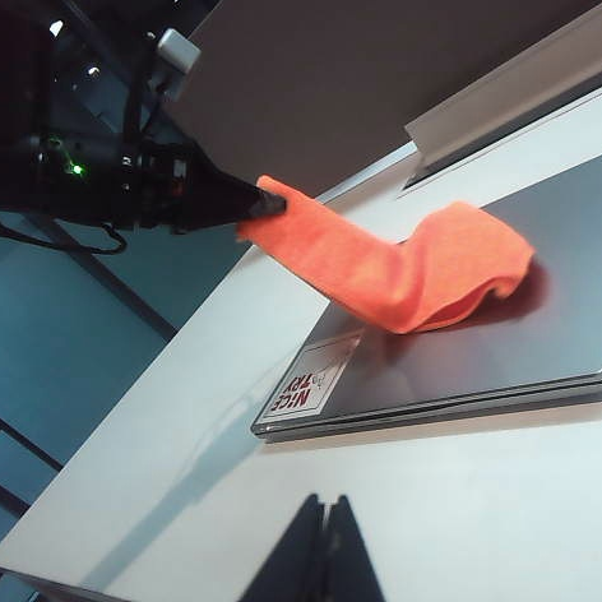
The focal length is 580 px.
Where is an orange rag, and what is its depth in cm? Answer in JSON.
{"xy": [420, 283], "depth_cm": 43.4}
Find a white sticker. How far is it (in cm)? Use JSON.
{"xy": [304, 390], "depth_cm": 48.4}
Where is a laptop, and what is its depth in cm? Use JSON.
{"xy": [550, 346], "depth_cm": 32.1}
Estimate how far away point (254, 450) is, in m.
0.513
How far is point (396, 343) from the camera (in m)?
0.440
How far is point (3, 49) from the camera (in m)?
0.331
